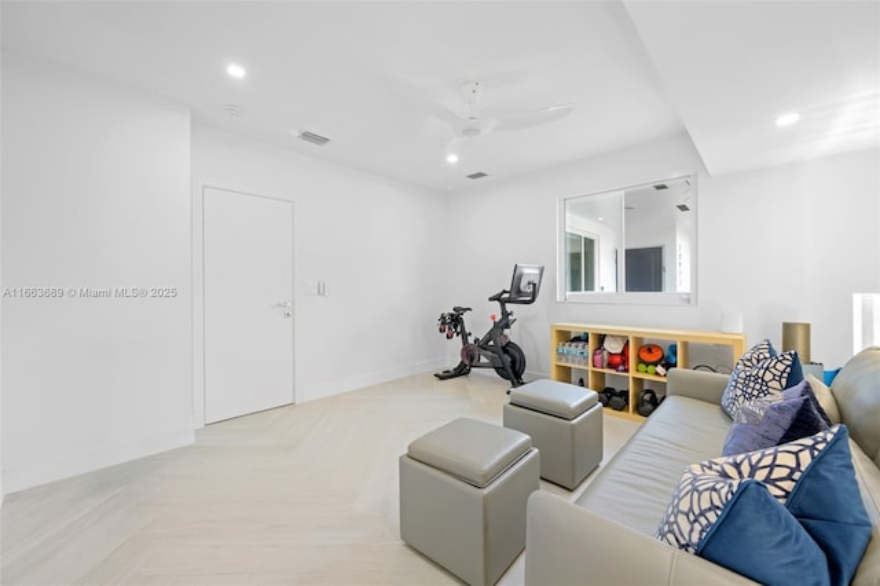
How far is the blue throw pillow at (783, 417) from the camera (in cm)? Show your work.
Edges: (721, 454), (826, 413)
Real span: about 37.8 cm
Apparent span = sqrt((826 - 721)^2 + (454 - 413)^2) = 113 px
Focal length: about 370 px
Distance from the camera = focal length * real span / apparent span = 370 * 37.8 / 113 = 123.8 cm
